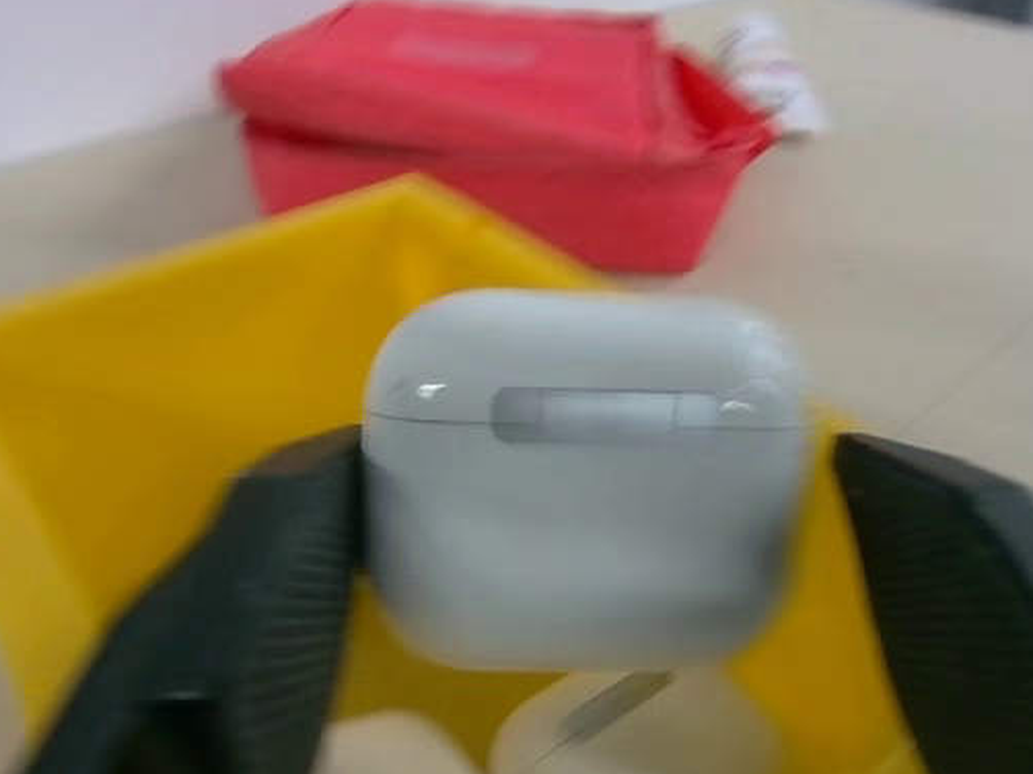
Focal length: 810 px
[INFO] the case span across (centimeters): 4.9
[INFO] depth of the case (centimeters): 8.8
